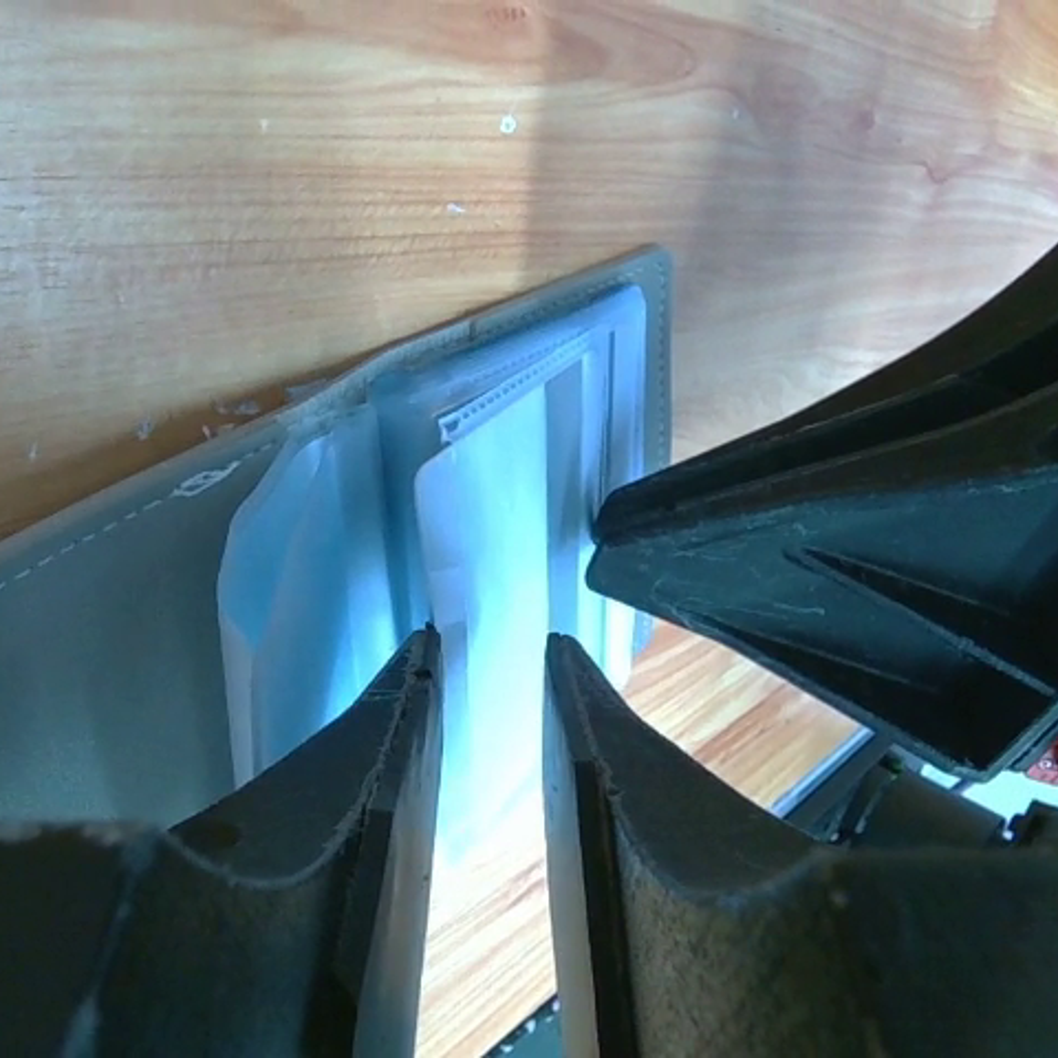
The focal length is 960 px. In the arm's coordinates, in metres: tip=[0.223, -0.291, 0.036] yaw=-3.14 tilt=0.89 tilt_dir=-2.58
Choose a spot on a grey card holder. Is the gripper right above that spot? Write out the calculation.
Grey card holder: pixel (65, 706)
Spot straight below the gripper: (417, 610)
Offset right in the picture ≈ -0.055 m
Offset up in the picture ≈ 0.004 m
Picture right, in the arm's axes = (cos(yaw), sin(yaw)) = (cos(-3.14), sin(-3.14)) = (-1.000, -0.002)
Picture up, in the arm's axes = (-sin(yaw), cos(yaw)) = (0.002, -1.000)
Move = offset right × picture right + offset up × picture up = -0.055 × (-1.000, -0.002) + 0.004 × (0.002, -1.000) = (0.055, -0.004) m
New position = tip + move = (0.223, -0.291) + (0.055, -0.004) = (0.278, -0.295) m
Length of the move = √(0.055² + (-0.004)²) = 0.055 m
Lined up (within 0.02 m)? 0.055 ≥ 0.02, so no
